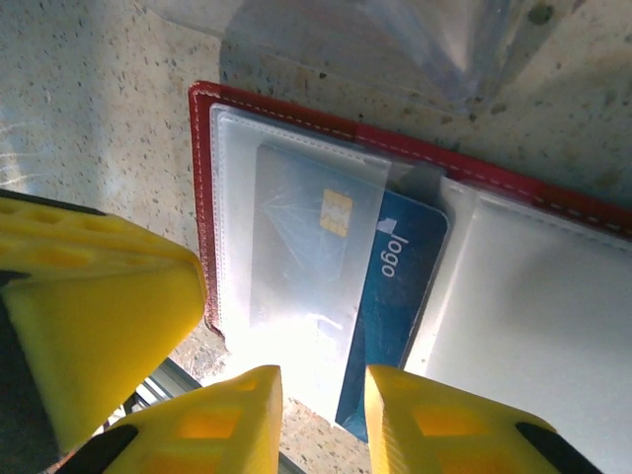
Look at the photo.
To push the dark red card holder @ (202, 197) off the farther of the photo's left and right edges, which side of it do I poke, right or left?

left

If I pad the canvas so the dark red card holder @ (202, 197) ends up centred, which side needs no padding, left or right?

right

